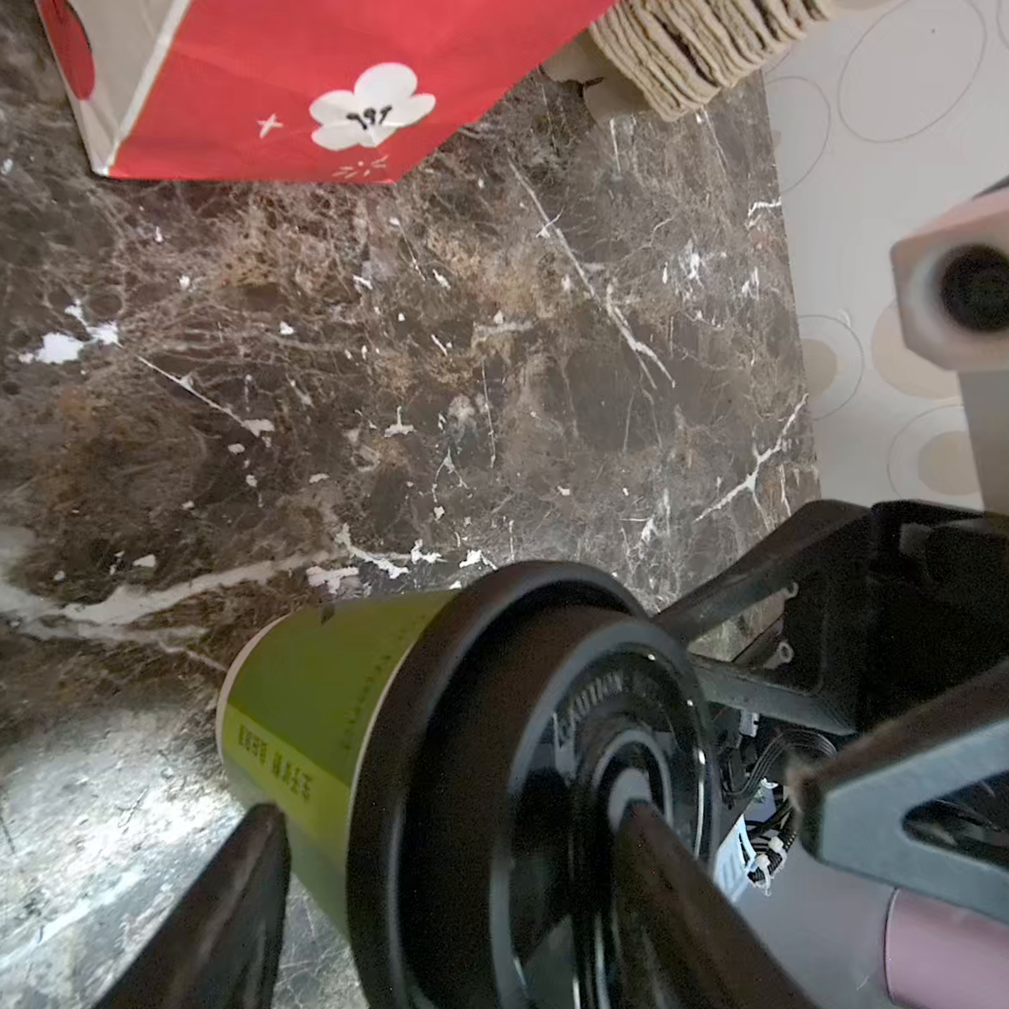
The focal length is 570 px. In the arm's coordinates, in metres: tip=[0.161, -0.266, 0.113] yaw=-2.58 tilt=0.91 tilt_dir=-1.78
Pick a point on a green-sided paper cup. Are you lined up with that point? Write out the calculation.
Green-sided paper cup: pixel (302, 749)
Where the gripper would land if it went straight down: (446, 836)
Error right in the image ≈ -0.009 m
Error up in the image ≈ 0.009 m
Image right, in the arm's axes = (cos(yaw), sin(yaw)) = (cos(-2.58), sin(-2.58)) = (-0.846, -0.533)
Image up, in the arm's axes = (-sin(yaw), cos(yaw)) = (0.533, -0.846)
Move = error right · image right + error up · image up = -0.009 · (-0.846, -0.533) + 0.009 · (0.533, -0.846) = (0.012, -0.003) m
Goal = tip + move = (0.161, -0.266) + (0.012, -0.003) = (0.173, -0.269) m
Distance to move = √(0.012² + (-0.003)²) = 0.012 m
Lined up (within 0.02 m)? 0.012 < 0.02, so yes
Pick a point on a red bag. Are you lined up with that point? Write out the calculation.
Red bag: pixel (285, 90)
Where the gripper would land if it went straight down: (446, 836)
Error right in the image ≈ -0.012 m
Error up in the image ≈ 0.152 m
Image right, in the arm's axes = (cos(yaw), sin(yaw)) = (cos(-2.58), sin(-2.58)) = (-0.846, -0.533)
Image up, in the arm's axes = (-sin(yaw), cos(yaw)) = (0.533, -0.846)
Move = error right · image right + error up · image up = -0.012 · (-0.846, -0.533) + 0.152 · (0.533, -0.846) = (0.091, -0.122) m
Goal = tip + move = (0.161, -0.266) + (0.091, -0.122) = (0.252, -0.388) m
Distance to move = √(0.091² + (-0.122)²) = 0.152 m
Lined up (within 0.02 m)? 0.152 ≥ 0.02, so no
